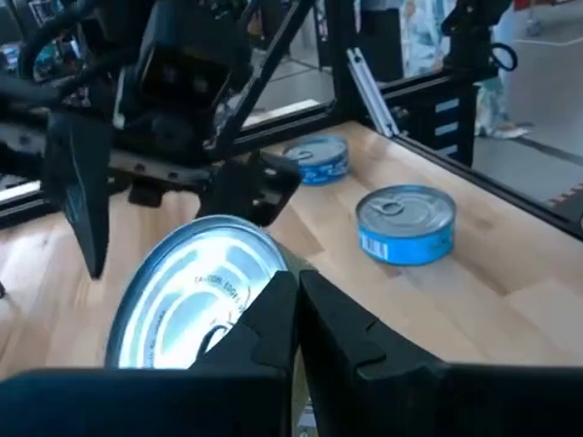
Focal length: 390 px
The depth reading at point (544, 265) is 315 millimeters.
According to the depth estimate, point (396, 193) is 384 millimeters from the camera.
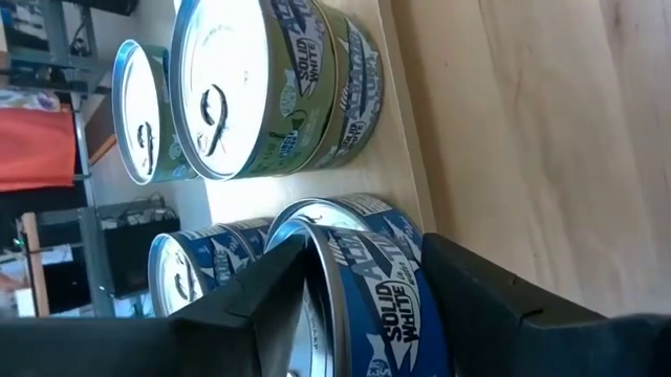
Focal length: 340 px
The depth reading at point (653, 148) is 127 millimeters.
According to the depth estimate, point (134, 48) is 188 millimeters from the camera.
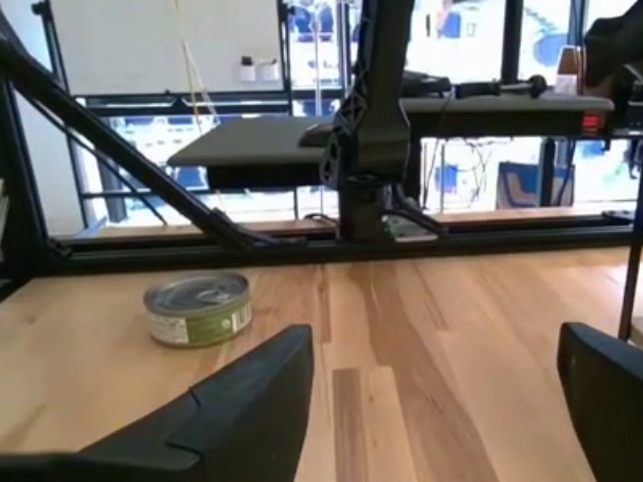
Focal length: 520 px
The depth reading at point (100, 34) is 3077 millimeters.
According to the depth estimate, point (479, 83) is 927 millimeters from the camera.
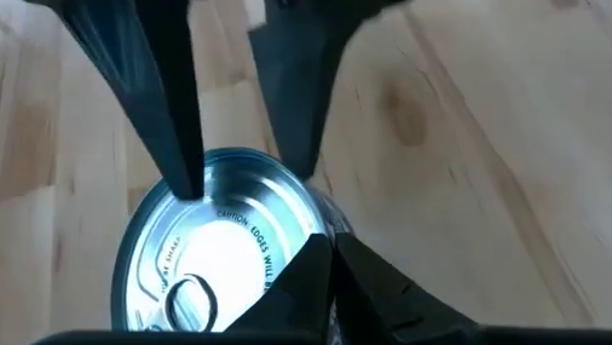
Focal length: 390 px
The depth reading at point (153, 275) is 132 millimeters.
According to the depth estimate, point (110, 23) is 111 millimeters from the camera.
